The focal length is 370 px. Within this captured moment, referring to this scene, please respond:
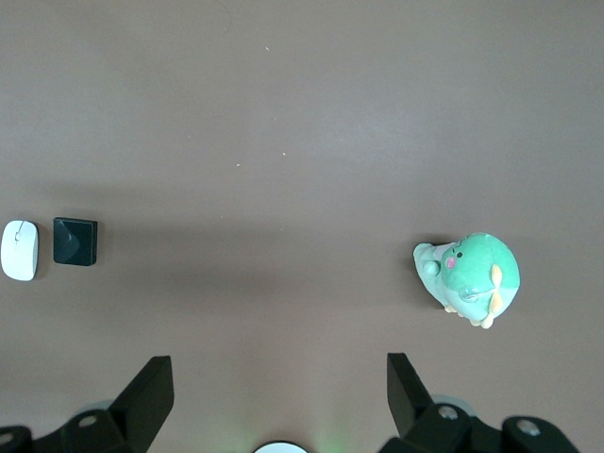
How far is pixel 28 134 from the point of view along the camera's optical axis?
64.3 cm

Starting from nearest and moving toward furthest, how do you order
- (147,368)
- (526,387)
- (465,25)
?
(147,368) < (465,25) < (526,387)

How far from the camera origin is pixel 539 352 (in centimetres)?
68.8

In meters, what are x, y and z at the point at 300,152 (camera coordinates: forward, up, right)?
(0.640, 0.132, -0.006)

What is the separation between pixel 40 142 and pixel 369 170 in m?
0.59

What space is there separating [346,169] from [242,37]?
0.28m

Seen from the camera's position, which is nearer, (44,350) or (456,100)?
(456,100)

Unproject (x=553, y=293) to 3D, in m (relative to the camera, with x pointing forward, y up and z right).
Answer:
(0.670, -0.122, 0.462)

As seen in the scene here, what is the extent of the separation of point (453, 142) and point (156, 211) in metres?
0.54

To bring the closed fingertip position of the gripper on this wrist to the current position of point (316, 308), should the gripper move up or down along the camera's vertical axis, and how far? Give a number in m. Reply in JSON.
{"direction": "down", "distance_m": 0.090}

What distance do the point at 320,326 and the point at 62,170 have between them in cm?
54.8

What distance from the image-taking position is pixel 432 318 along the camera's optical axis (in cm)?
68.1

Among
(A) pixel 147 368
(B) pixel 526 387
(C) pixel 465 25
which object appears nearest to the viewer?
(A) pixel 147 368

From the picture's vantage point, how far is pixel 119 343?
70.0cm

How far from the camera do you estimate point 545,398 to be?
0.70 metres

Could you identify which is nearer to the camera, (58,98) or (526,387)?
(58,98)

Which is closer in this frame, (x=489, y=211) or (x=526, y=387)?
(x=489, y=211)

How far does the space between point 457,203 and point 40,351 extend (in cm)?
83.9

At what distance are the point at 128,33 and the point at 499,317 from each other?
2.733 ft

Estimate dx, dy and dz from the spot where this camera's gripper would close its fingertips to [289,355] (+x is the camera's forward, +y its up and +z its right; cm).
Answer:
(53.3, -18.4, -1.8)

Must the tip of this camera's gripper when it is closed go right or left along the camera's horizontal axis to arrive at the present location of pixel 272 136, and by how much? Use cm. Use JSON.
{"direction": "left", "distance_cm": 4.5}

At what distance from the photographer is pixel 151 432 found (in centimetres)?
12.7

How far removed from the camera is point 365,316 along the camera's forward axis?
2.240 ft

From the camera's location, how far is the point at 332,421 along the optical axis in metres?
0.72

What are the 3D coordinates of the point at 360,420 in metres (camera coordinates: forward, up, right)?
(0.715, -0.379, 0.110)

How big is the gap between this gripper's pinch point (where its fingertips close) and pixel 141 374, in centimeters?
5.7

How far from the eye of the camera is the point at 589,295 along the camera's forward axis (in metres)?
0.67
